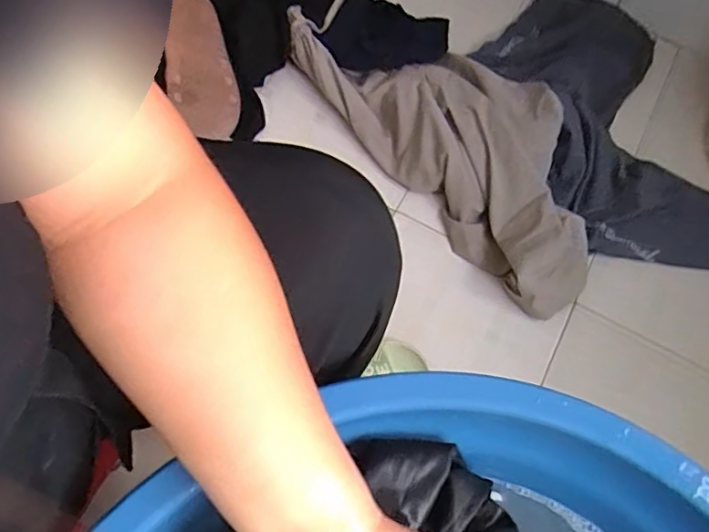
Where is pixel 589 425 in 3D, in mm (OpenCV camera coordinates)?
(144, 97, 342)

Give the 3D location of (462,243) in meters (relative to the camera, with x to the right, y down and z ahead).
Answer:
(0.163, -0.035, 0.856)

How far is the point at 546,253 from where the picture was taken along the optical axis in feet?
2.558

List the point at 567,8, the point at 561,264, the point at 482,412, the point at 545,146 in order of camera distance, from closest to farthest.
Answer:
1. the point at 482,412
2. the point at 561,264
3. the point at 545,146
4. the point at 567,8

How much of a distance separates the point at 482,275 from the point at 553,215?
13.2 centimetres

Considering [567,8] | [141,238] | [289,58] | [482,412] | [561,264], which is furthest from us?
[567,8]

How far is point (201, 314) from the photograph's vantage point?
0.261m

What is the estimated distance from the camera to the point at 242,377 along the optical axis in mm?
263

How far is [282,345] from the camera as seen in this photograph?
0.931 feet

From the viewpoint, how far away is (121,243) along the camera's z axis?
25.6 cm

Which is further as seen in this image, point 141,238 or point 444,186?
point 444,186

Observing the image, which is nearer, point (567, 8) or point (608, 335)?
point (608, 335)

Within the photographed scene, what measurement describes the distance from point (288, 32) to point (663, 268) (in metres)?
0.714

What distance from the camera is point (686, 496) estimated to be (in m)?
0.331

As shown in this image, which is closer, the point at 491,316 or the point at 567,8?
the point at 491,316

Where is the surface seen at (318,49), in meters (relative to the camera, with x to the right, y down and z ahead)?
(-0.059, -0.355, 0.944)

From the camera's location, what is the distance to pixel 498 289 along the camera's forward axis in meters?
0.837

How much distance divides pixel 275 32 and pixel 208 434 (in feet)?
2.826

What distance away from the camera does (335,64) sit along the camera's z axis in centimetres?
93.9

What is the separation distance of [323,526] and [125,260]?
0.150 meters

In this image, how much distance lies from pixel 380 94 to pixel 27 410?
0.744m

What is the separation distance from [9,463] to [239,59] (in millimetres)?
805

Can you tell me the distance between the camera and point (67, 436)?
12.27 inches
